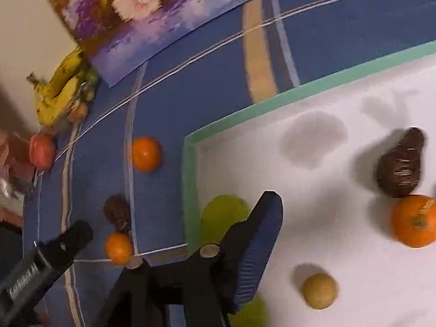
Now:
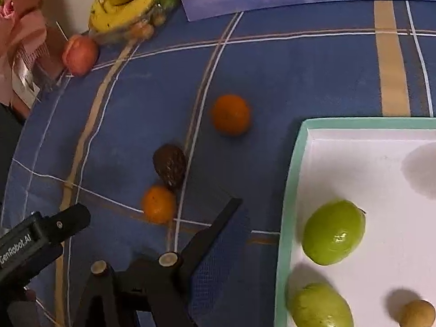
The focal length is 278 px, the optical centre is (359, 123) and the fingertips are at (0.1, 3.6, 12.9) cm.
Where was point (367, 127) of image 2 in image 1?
[240, 122]
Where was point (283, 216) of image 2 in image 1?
[186, 227]
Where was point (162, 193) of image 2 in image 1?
[117, 237]
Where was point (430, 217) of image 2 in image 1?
[315, 187]
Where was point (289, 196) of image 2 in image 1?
[188, 209]
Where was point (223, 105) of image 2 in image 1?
[136, 149]
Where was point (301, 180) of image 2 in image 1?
[199, 191]
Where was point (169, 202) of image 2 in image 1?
[125, 243]
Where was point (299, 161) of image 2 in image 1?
[192, 174]
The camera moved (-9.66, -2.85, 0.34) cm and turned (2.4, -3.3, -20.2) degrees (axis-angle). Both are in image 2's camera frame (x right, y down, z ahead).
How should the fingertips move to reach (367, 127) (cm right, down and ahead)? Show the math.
Same point in image 1: (240, 122)
Lens distortion: too large to triangulate
Estimated depth: about 22.9 cm
Right of the camera = (x - centre x) * depth / focal length = (367 - 359) * 22.9 / 278 = 0.7 cm
Down from the camera = (y - centre y) * depth / focal length = (127 - 123) * 22.9 / 278 = 0.3 cm
Offset = (right, down, depth) - fingertips = (0.7, 0.3, 22.9) - (0.1, 3.6, 12.9) = (0.6, -3.3, 10.0) cm
Is that point where the fingertips would close? no
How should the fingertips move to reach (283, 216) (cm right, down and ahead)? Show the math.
Same point in image 1: (186, 227)
Lens distortion: too large to triangulate
Estimated depth: about 18.5 cm
Right of the camera: about -5.4 cm
Down from the camera: about 6.6 cm
Offset = (right, down, depth) - fingertips = (-5.4, 6.6, 18.5) - (0.1, 3.6, 12.9) = (-5.5, 3.0, 5.6) cm
Is that point where the fingertips would close? no
